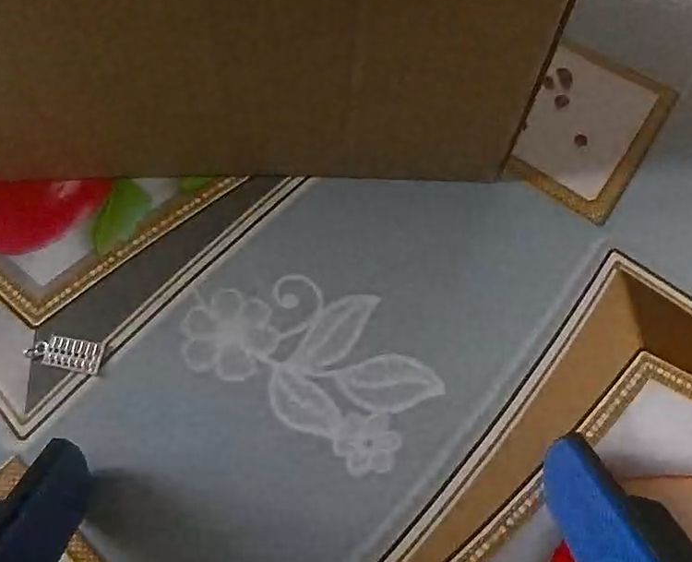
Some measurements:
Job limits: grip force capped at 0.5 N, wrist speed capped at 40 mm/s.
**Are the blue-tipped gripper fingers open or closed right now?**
The gripper fingers are open, with a wide gap between them.

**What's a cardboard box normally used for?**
storing or shipping things

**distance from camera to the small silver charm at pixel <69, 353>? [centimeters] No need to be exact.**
12

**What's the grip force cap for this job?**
Grip force is capped at 0.5 N.

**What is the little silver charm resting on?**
the patterned tablecloth

